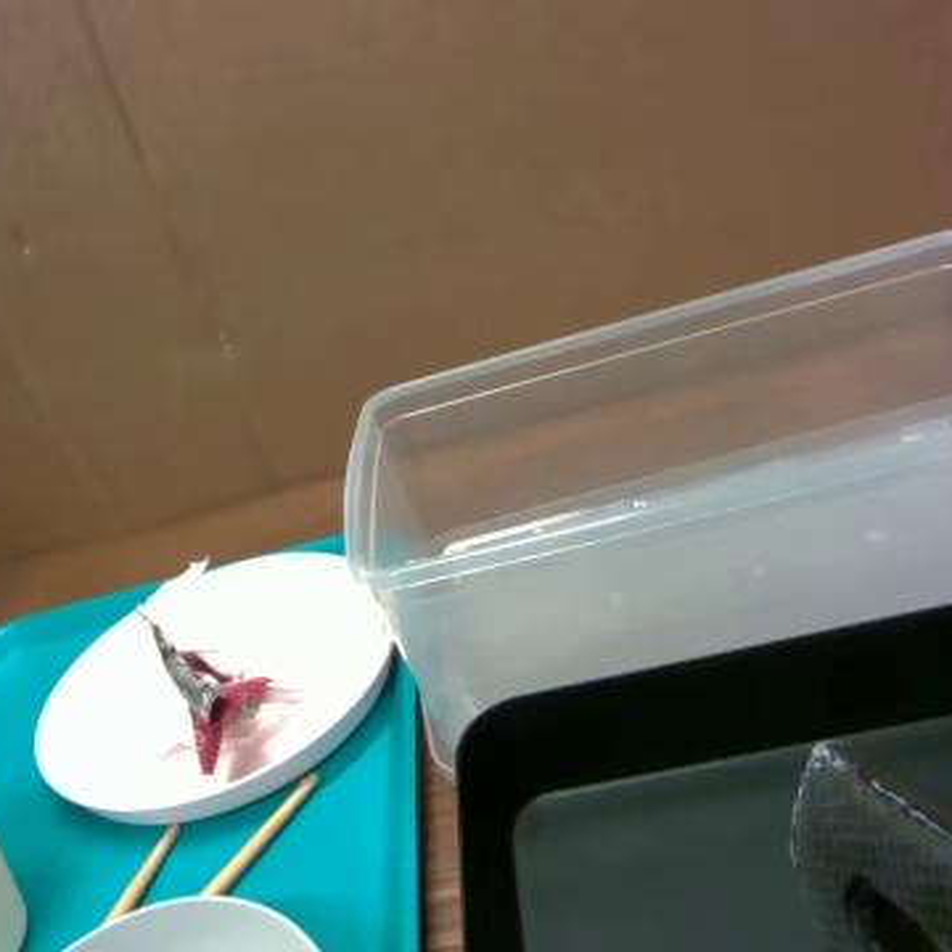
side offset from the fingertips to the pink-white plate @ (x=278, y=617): left 2.2 in
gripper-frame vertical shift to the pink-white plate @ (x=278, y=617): down 7.5 in
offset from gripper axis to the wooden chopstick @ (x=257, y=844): left 1.9 in, down 7.8 in
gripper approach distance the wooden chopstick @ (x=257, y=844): 6.7 in
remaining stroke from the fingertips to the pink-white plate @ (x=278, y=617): 12.3 in
